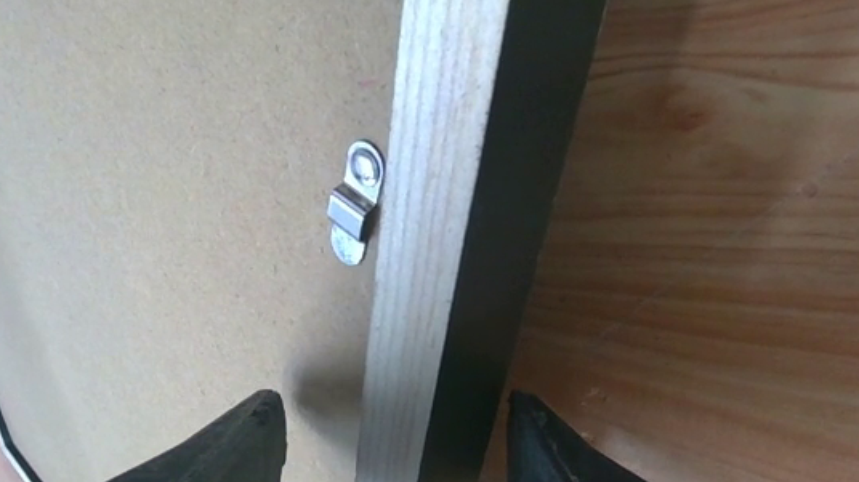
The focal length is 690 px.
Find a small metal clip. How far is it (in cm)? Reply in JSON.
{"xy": [353, 200], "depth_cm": 14.0}
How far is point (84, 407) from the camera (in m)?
0.296
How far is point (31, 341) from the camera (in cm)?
31.3
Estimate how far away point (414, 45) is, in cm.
10.9
